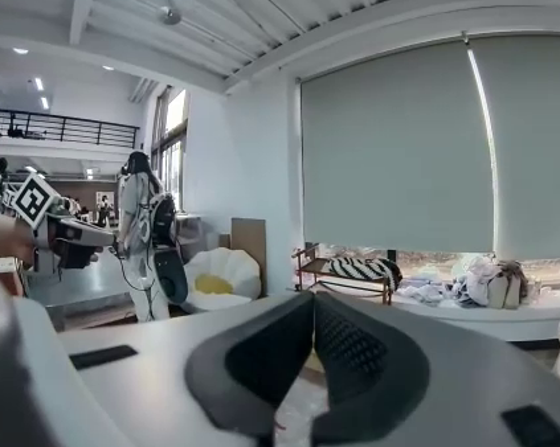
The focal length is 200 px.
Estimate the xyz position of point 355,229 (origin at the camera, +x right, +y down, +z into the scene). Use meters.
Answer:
(0.676, 0.064, 1.731)

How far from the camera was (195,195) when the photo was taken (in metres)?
3.260

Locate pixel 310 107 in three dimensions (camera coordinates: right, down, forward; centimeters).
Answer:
(28.7, -121.3, 187.7)

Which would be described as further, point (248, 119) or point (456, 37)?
point (248, 119)

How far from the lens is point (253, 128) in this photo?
2189 millimetres

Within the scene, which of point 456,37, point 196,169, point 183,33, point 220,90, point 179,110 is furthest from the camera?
point 179,110

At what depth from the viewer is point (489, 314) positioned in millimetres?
903

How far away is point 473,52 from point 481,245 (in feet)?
5.168

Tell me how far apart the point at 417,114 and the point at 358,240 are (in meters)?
1.208

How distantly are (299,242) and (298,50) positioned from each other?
196.8cm

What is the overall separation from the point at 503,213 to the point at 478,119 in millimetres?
737

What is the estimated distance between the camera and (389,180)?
1.462 meters

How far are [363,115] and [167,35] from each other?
85.36 inches

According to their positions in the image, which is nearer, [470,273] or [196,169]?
[470,273]

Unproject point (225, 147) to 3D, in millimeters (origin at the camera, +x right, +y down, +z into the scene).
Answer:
(-749, -994, 2576)

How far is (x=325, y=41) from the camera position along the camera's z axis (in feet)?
4.499

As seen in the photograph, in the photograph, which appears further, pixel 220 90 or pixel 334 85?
pixel 220 90

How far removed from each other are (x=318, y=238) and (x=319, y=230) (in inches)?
3.38

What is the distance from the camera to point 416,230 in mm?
1372

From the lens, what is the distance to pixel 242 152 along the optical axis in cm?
235.0

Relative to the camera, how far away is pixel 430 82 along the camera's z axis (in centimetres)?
107.6

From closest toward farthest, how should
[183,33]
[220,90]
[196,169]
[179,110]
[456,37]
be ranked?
[456,37] → [183,33] → [220,90] → [196,169] → [179,110]

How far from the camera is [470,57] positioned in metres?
0.800
